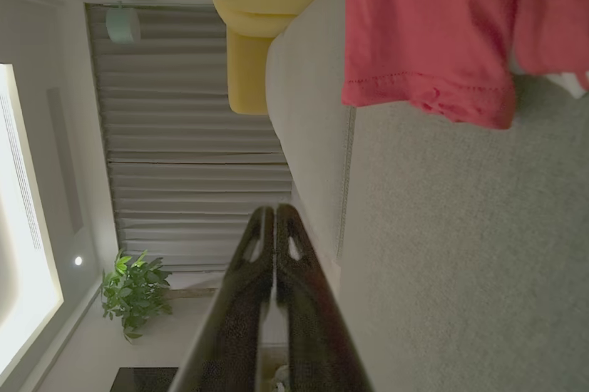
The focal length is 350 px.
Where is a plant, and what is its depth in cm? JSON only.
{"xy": [132, 289], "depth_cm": 336.0}
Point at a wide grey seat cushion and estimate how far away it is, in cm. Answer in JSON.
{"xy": [535, 257], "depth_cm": 14.0}
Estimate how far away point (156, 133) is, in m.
3.741
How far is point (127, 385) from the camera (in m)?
2.758
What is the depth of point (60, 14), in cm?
324.2
